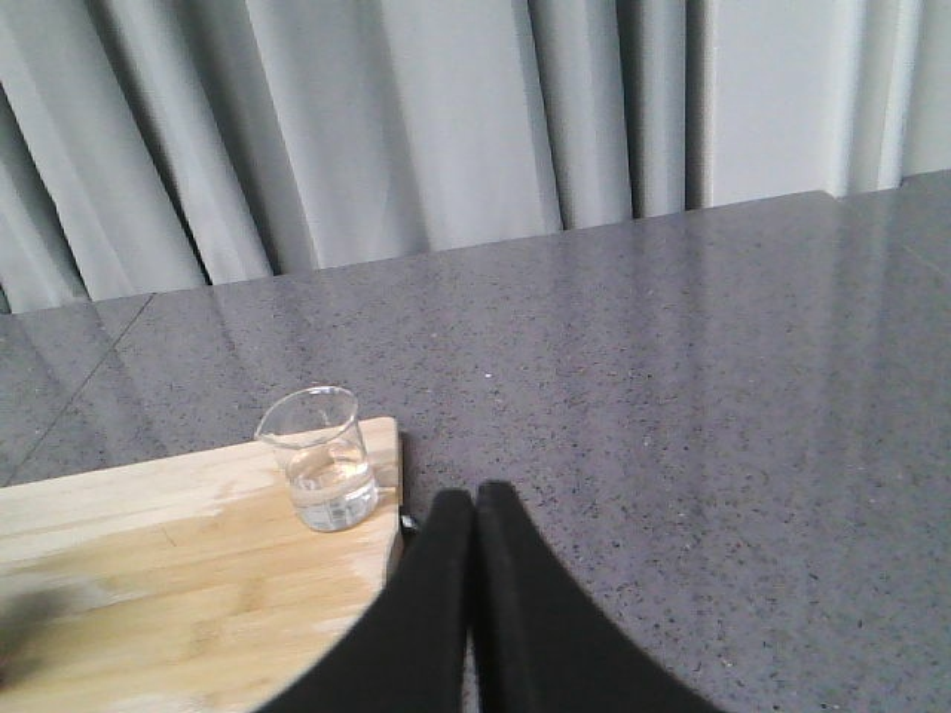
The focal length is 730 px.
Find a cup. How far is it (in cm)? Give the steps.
Location: (312, 430)
Edge pixels: (292, 394), (362, 520)
Size in the image = √((362 - 292)² + (520 - 394)²) = 144 px
Actual size ≈ 7.6 cm
Depth = focal length · actual size / size in the image = 730 · 7.6 / 144 = 38.5 cm
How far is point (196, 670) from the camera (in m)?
0.317
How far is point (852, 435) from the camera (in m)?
0.409
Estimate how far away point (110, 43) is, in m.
0.652
